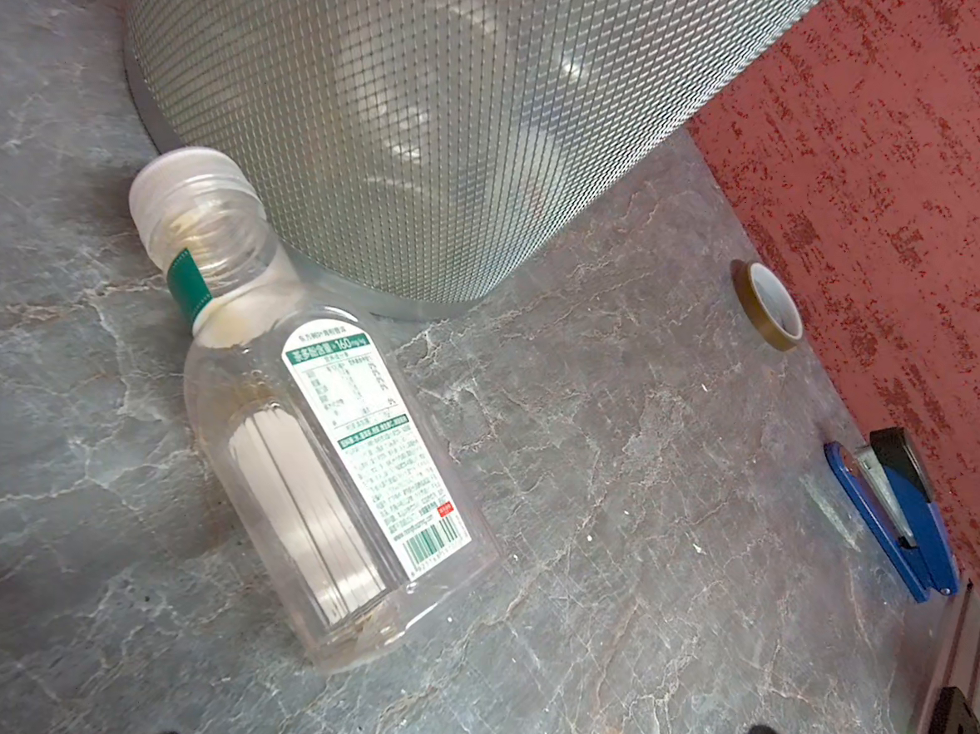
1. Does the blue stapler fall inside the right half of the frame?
yes
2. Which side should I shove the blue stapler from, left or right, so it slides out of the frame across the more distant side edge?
right
